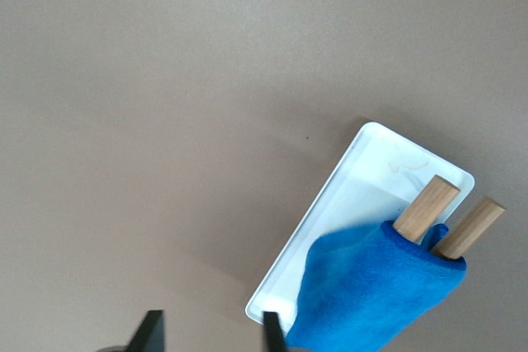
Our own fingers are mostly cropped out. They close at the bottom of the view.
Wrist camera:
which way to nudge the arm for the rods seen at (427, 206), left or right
Right.
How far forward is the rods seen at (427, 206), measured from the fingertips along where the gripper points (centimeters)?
About 3.9 cm.
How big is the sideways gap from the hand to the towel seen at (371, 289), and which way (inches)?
Right 3.8 in.
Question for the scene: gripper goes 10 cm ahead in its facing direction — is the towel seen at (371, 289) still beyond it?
No.
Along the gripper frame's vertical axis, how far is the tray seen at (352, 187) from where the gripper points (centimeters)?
Up 6.8 cm.
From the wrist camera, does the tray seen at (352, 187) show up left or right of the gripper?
Right.
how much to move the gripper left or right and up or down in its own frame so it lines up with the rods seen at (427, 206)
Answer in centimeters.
Right 11.7 cm, then up 6.1 cm.
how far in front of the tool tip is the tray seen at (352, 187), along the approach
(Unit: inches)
About 7.0 in.
